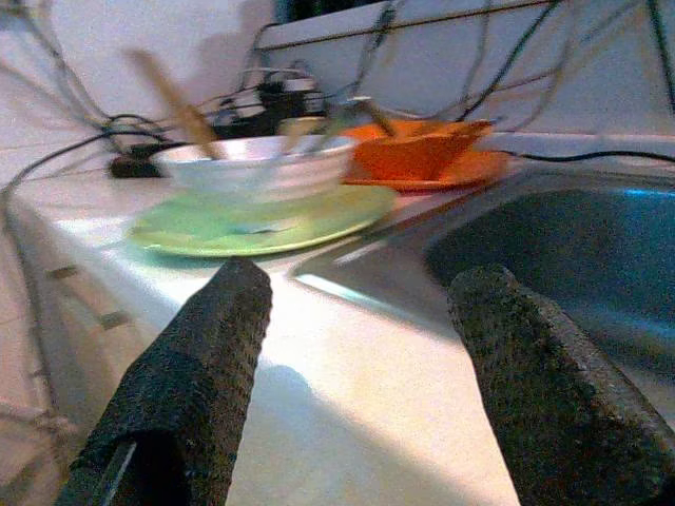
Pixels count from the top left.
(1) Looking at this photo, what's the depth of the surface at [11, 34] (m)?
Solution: 0.619 m from the camera.
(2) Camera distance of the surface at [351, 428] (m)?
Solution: Depth: 0.149 m.
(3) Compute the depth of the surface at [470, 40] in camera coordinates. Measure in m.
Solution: Maybe 0.555 m.
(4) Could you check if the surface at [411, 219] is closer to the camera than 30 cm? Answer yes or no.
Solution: No.
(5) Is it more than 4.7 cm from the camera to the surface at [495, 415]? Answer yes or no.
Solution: Yes.
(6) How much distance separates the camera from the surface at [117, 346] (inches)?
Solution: Roughly 15.9 in.
